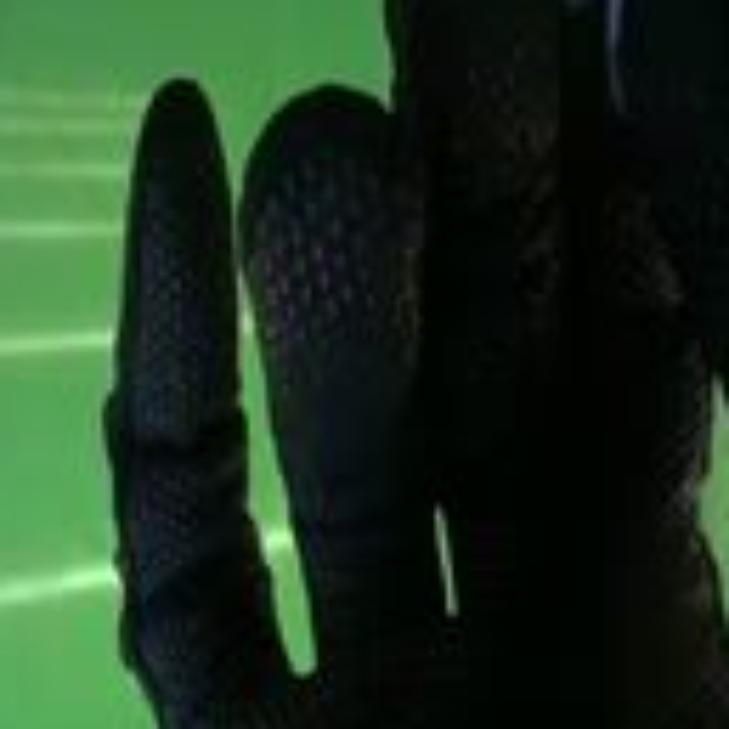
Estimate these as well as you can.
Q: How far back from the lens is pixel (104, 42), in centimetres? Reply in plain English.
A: Pixel (104, 42) has a depth from the camera of 68.5 centimetres.
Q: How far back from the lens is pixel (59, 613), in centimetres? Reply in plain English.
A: Pixel (59, 613) has a depth from the camera of 77.5 centimetres.
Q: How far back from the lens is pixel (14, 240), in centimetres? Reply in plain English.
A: Pixel (14, 240) has a depth from the camera of 69.9 centimetres.
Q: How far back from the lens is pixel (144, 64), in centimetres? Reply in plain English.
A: Pixel (144, 64) has a depth from the camera of 69.6 centimetres.
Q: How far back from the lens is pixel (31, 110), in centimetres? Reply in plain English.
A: Pixel (31, 110) has a depth from the camera of 68.2 centimetres.
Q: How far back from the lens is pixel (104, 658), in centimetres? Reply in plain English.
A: Pixel (104, 658) has a depth from the camera of 79.6 centimetres.
